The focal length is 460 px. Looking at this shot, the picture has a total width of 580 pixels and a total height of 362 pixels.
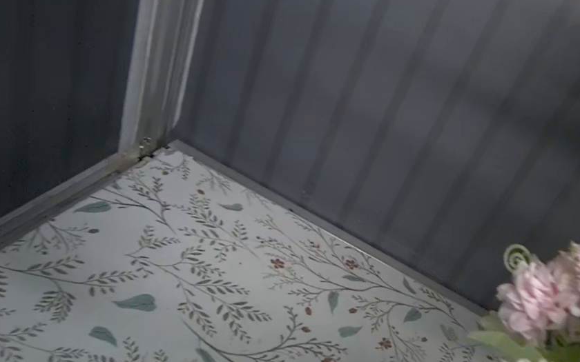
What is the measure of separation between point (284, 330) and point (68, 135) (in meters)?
0.30

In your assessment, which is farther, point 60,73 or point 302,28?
point 302,28

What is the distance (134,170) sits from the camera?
1.889 ft

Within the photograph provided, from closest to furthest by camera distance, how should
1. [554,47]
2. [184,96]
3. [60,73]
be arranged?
[554,47], [60,73], [184,96]

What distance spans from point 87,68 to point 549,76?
1.574 feet

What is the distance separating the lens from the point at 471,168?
0.53m

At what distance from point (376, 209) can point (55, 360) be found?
370 mm

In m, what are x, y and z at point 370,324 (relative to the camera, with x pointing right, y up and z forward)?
(0.088, -0.145, 0.487)

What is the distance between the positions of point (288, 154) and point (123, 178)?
0.19m

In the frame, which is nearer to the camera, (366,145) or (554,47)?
(554,47)

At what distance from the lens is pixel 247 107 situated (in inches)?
24.54

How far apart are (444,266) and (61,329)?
1.396ft

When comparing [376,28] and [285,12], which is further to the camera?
[285,12]

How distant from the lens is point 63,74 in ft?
1.69

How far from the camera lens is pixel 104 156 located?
63.8 centimetres

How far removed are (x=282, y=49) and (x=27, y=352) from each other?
14.54 inches

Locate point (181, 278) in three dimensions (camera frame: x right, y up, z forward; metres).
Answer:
(-0.095, -0.087, 0.471)

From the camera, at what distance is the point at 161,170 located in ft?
1.93

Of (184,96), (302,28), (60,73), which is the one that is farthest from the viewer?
(184,96)

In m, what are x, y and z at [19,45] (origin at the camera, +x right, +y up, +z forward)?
(-0.210, 0.101, 0.456)

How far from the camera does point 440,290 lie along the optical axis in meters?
0.57

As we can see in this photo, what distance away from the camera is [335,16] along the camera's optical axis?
0.53m

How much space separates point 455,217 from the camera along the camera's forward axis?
56.4 cm
